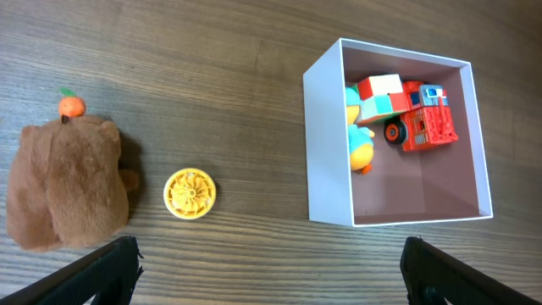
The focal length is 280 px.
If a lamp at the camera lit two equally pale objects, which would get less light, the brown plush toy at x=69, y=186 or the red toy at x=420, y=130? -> the red toy
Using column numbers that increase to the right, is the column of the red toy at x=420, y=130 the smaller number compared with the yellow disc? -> no
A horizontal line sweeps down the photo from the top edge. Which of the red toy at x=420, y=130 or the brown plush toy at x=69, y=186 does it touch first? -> the red toy
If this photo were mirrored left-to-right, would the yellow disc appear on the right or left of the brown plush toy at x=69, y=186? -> left
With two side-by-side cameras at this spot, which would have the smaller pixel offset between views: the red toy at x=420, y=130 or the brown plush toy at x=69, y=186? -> the red toy
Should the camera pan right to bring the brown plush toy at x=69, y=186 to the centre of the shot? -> no
